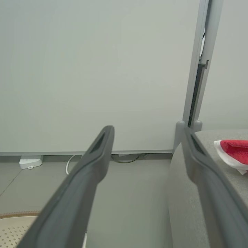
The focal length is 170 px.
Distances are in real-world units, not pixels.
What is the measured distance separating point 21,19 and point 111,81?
336mm

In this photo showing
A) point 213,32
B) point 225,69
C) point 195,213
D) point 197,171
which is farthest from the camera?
point 225,69

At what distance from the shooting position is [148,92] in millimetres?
649

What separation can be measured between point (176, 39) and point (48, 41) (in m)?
0.43

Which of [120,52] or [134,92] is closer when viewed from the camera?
[120,52]

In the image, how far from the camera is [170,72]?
607 mm

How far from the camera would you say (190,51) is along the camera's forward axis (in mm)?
565

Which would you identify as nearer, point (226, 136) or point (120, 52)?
point (226, 136)

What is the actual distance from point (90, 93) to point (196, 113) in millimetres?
440

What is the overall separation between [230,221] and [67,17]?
2.145 ft

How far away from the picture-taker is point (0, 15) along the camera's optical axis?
0.56 metres

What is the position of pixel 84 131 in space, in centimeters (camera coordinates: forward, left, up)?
(75.5, 16.9, -3.2)

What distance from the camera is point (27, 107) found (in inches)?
28.09

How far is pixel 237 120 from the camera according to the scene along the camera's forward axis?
684 mm

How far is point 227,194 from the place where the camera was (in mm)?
58

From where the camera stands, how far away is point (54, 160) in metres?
0.89

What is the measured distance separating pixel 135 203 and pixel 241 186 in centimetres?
46.2

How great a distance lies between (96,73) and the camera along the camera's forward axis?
2.065 ft

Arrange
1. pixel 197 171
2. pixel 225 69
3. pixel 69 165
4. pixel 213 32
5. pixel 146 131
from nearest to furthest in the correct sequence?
1. pixel 197 171
2. pixel 213 32
3. pixel 225 69
4. pixel 146 131
5. pixel 69 165

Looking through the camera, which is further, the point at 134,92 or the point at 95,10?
the point at 134,92

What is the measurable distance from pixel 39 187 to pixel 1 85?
1.388 feet

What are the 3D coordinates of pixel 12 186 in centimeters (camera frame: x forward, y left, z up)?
(76.1, 46.3, -26.1)

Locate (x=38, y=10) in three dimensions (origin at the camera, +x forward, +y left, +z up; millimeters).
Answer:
(544, 265, 350)
